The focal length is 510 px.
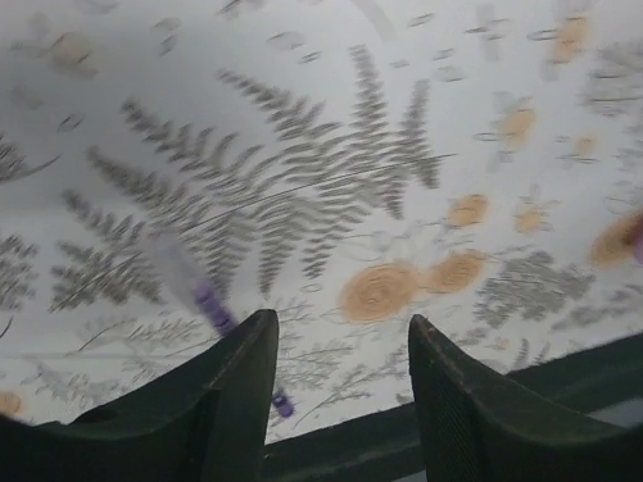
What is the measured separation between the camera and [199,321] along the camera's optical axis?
0.22 metres

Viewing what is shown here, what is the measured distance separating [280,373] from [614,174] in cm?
19.2

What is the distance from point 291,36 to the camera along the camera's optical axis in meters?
0.15

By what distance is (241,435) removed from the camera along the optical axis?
0.11 metres

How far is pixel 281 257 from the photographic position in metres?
0.21

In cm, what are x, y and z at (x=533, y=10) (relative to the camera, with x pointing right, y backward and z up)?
(7.1, -16.8, 7.7)

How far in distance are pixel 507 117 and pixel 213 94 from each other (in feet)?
0.37

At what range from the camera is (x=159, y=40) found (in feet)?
0.47

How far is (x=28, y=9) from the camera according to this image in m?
0.13

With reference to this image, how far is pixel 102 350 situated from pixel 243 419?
0.13m

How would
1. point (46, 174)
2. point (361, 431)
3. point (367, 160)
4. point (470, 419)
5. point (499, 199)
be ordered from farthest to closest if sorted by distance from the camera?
point (361, 431) → point (499, 199) → point (367, 160) → point (46, 174) → point (470, 419)

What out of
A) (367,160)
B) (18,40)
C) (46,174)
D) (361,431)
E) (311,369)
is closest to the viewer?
(18,40)

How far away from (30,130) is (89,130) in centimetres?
1.5

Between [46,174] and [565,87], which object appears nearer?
[46,174]

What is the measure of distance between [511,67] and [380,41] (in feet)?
0.17

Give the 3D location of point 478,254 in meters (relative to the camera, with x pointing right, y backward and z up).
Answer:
(0.077, -0.244, -0.007)

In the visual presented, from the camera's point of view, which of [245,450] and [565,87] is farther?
[565,87]

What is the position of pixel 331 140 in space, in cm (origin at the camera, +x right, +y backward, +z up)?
(0.4, -17.8, 3.5)

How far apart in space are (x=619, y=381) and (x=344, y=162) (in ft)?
1.22

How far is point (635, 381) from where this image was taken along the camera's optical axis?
0.43 m

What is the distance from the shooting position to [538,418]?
70 mm

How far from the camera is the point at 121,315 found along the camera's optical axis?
203 millimetres
